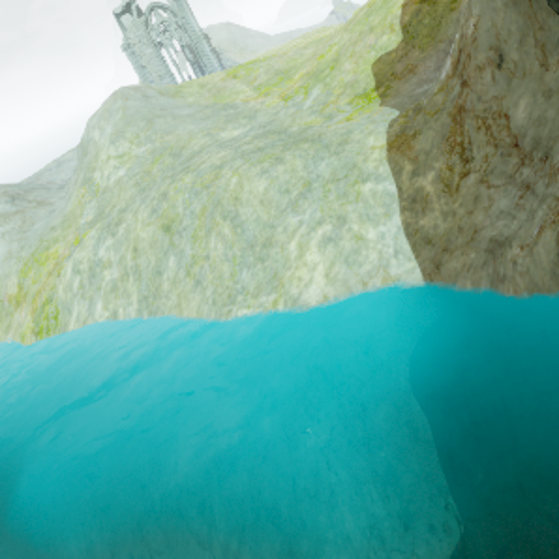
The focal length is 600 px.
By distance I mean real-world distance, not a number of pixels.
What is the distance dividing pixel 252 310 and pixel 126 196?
12.0 metres

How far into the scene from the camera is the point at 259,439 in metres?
18.8

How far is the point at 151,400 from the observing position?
23.2m

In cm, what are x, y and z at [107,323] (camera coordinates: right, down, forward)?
(-706, 155, 2746)

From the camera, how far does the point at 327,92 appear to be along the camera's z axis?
27.9m

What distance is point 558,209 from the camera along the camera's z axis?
13382mm

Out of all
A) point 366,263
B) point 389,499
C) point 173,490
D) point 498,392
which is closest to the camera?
point 498,392

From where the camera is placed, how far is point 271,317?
66.9ft

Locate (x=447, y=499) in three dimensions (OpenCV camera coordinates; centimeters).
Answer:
(419, 521, 1560)

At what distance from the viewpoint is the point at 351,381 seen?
17.7 metres

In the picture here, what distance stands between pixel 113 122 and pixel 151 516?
2099 centimetres

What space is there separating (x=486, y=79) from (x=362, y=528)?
12.8 m

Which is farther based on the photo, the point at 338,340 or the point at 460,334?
the point at 338,340

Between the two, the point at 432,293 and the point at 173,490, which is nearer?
the point at 432,293

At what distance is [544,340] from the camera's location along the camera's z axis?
14273 millimetres

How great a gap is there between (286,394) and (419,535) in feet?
16.9

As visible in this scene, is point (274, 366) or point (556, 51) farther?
point (274, 366)

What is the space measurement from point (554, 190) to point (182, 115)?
24.6 m

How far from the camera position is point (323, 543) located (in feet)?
56.0

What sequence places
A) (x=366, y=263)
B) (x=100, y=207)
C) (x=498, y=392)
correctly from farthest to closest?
(x=100, y=207) > (x=366, y=263) > (x=498, y=392)

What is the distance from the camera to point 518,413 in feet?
49.3

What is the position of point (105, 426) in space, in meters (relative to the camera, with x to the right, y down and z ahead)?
(-6.04, 4.96, 24.21)

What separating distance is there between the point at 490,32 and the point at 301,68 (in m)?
17.8
